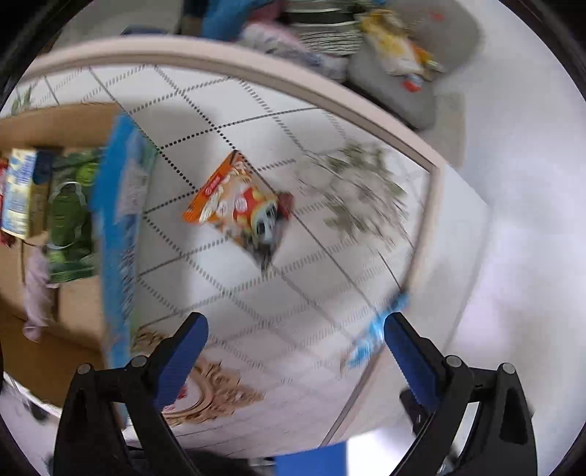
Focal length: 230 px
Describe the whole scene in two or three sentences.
Two dark gripper fingers reach in from the bottom over a pale surface patterned with a diamond grid and floral designs. A small orange packet lies on it, with a blue object to the right and an open cardboard box holding several packaged items on the left. More items are blurred in the background along the top, beyond the surface's curved, tan-coloured border.
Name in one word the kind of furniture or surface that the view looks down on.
Table
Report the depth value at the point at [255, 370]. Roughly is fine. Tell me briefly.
Roughly 24 cm.
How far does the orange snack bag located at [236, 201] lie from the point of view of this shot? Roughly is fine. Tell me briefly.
19 cm, roughly.
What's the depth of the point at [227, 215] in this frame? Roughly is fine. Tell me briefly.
About 19 cm from the camera.
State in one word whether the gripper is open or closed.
Open
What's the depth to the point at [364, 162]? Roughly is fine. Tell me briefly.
Close to 24 cm.
